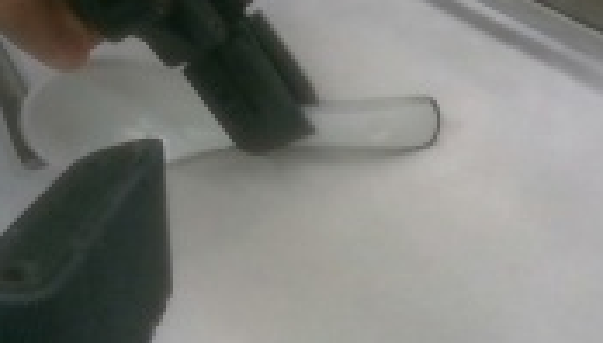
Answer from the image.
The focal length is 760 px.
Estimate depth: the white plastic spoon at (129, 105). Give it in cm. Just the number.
26.5

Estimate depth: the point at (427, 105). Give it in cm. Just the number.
24.8

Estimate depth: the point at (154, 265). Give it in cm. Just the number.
9.4

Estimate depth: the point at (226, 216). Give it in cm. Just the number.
24.4

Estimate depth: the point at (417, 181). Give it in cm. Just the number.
23.9

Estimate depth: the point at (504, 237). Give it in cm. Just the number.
22.0

